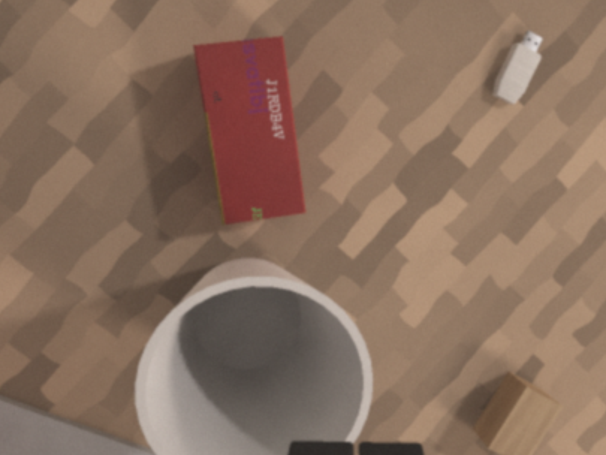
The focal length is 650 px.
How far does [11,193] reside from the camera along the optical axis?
263 millimetres

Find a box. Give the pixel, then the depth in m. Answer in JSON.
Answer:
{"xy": [250, 129], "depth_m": 0.246}

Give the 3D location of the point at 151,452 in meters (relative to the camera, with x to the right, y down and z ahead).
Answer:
(-0.066, 0.099, 0.283)

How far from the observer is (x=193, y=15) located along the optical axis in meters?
0.261

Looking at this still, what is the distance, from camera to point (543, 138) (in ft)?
0.939

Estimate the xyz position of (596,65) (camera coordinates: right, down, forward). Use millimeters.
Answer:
(131, -72, 284)

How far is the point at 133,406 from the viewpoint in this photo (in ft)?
0.926

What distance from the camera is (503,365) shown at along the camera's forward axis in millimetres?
301

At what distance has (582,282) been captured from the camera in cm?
29.9

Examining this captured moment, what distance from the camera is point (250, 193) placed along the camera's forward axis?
250 millimetres

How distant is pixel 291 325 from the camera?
0.281m

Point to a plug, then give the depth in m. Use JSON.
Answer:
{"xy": [518, 69], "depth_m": 0.274}

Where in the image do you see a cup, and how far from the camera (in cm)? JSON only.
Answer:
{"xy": [250, 379], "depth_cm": 27.3}

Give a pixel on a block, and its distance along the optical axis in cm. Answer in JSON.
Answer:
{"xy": [516, 419], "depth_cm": 28.4}
